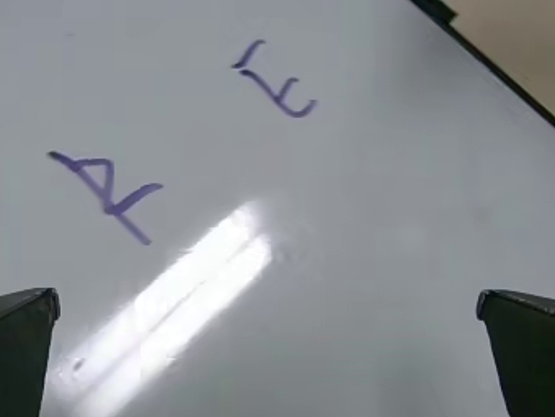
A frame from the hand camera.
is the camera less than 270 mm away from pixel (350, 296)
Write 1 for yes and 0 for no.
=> 1
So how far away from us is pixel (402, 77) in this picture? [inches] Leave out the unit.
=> 8.7
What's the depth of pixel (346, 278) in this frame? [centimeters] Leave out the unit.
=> 17.4
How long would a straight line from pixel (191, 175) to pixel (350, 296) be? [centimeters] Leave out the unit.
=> 5.4
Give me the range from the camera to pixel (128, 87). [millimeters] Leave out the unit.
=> 185
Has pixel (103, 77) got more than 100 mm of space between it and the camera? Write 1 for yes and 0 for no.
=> 1
